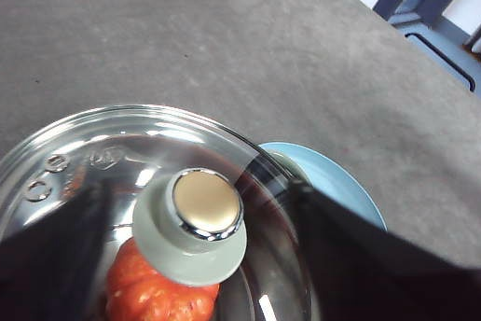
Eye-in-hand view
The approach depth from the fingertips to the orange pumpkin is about 9 centimetres.
